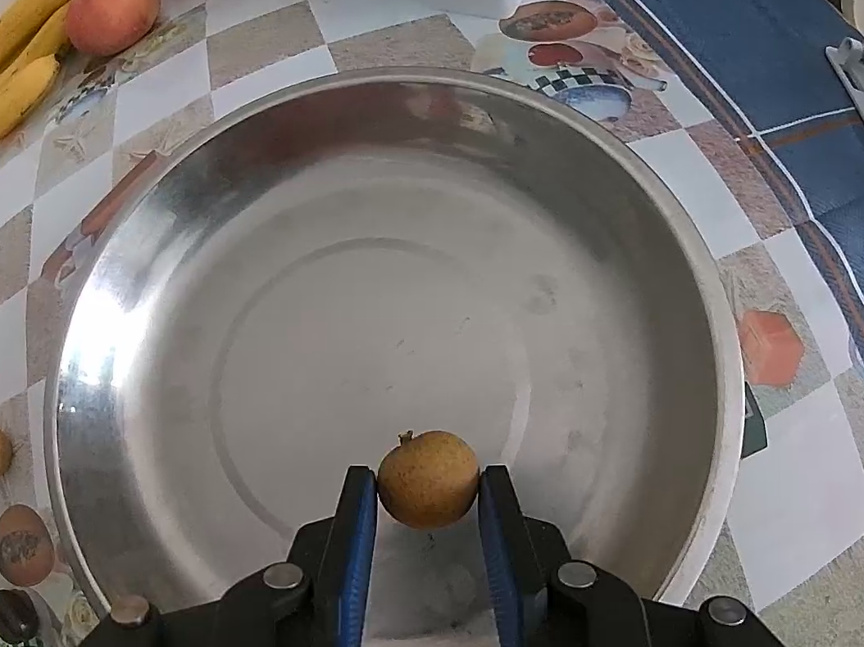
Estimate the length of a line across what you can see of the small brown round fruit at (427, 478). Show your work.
Actual size ≈ 2.4 cm
Opposite edges: (427, 432), (427, 529)
Size in pixels = 529 - 432 = 97 px
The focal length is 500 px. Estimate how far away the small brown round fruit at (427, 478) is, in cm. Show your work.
Depth = focal length * actual size / size in pixels = 500 * 2.4 / 97 = 12.4 cm
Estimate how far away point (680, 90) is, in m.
0.192
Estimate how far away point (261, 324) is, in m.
0.183
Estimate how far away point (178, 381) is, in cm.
18.0
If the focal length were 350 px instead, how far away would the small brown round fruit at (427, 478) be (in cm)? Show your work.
Depth = focal length * actual size / size in pixels = 350 * 2.4 / 97 = 8.7 cm
